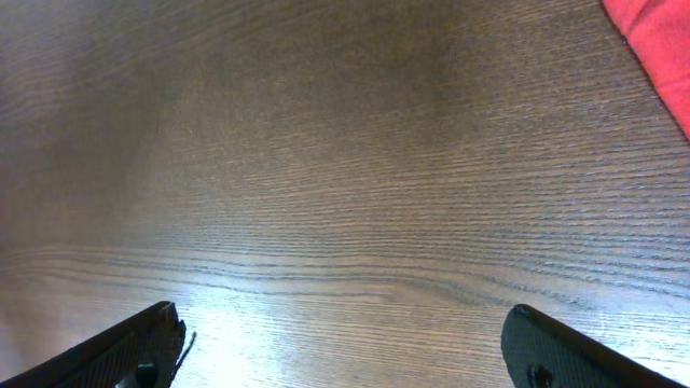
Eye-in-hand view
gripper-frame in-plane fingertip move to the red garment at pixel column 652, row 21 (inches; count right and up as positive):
[5, 3]
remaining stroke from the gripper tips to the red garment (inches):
3
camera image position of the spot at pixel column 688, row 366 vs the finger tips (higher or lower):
lower
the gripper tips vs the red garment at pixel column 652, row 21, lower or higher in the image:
lower
